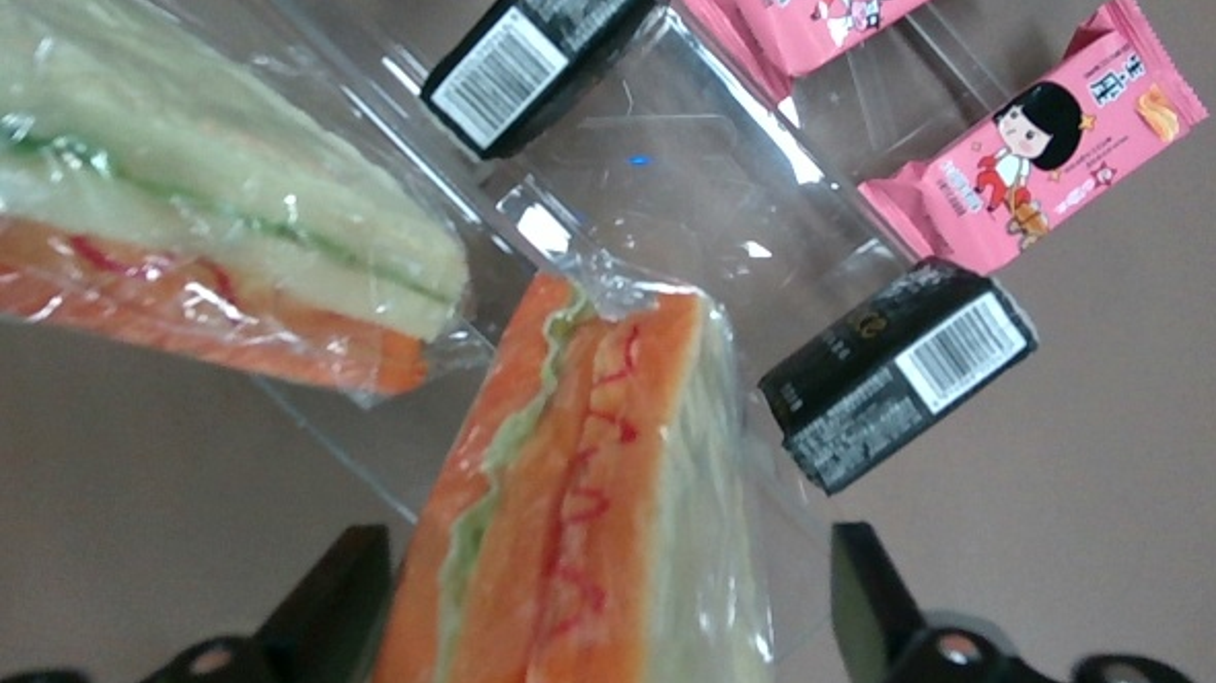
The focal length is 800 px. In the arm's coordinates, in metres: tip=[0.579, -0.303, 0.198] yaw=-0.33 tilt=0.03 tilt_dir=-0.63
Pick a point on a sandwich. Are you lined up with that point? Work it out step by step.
Sandwich: pixel (589, 550)
Going straight down, the gripper lands at: (617, 534)
Offset right in the picture ≈ -0.004 m
Offset up in the picture ≈ 0.010 m (measured parallel to the ground, though from here the point appears below the landing spot)
Picture right, in the arm's axes = (cos(yaw), sin(yaw)) = (cos(-0.33), sin(-0.33)) = (0.946, -0.324)
Picture up, in the arm's axes = (-sin(yaw), cos(yaw)) = (0.324, 0.946)
Move = offset right · picture right + offset up · picture up = -0.004 · (0.946, -0.324) + 0.010 · (0.324, 0.946) = (-0.001, 0.011) m
Goal = tip + move = (0.579, -0.303) + (-0.001, 0.011) = (0.578, -0.292) m
Distance to move = √((-0.001)² + 0.011²) = 0.011 m
Lined up (within 0.02 m)? 0.011 < 0.02, so yes
